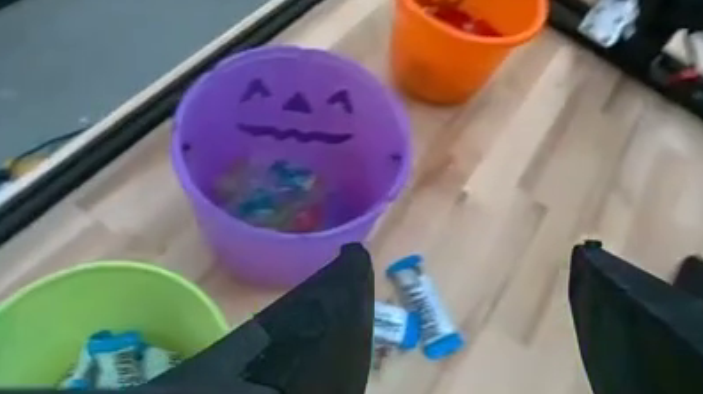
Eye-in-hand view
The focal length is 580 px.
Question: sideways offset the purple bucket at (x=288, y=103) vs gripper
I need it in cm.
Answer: 13.1 centimeters left

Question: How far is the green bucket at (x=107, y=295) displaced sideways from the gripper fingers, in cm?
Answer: 21.8 centimeters left

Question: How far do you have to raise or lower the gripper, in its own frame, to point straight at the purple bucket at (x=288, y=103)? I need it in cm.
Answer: 6.6 centimeters down

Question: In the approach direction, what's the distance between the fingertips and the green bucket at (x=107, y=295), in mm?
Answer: About 227 millimeters

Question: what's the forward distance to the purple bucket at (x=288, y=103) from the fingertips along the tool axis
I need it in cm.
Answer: About 40.7 centimeters

